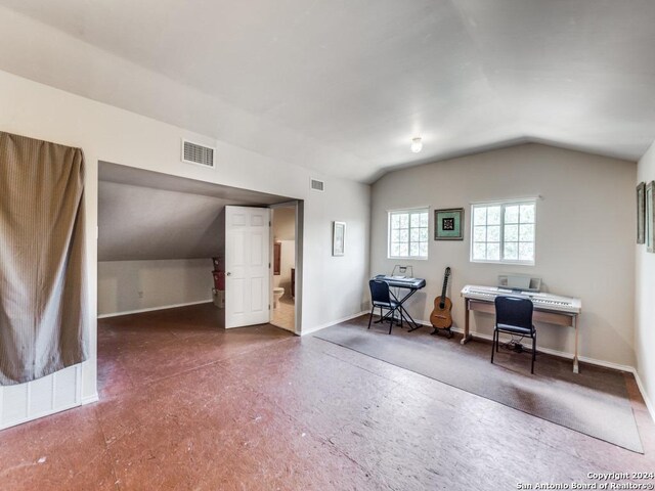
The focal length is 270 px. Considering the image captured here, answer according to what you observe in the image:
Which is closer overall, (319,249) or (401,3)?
(401,3)

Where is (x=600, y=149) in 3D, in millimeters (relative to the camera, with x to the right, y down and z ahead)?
(3030, -1063, 3002)

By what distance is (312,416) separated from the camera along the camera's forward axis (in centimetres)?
220

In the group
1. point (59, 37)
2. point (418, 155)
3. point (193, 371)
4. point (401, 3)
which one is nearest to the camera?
point (401, 3)

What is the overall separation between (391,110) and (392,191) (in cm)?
247

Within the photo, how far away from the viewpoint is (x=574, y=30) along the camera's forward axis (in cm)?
138

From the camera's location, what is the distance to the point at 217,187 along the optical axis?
3.31 meters

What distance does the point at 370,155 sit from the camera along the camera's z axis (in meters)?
4.16

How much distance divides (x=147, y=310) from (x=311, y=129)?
4.90 metres

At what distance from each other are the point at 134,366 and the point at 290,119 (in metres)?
3.24

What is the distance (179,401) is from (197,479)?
94 centimetres

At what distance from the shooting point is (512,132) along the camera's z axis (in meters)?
3.28

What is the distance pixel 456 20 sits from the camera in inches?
63.1

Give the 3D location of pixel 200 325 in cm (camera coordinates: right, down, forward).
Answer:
(-215, 135, 455)

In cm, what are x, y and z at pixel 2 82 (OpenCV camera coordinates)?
(-231, -116, 192)

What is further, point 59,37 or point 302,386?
point 302,386

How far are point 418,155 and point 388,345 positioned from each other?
113 inches

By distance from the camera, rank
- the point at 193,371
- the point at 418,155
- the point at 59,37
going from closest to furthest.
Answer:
the point at 59,37 → the point at 193,371 → the point at 418,155

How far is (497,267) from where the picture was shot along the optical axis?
13.0ft

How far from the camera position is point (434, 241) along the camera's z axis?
4586 millimetres

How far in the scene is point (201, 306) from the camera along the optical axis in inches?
234

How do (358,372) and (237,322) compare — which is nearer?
(358,372)

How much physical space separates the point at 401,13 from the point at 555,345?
4.10m
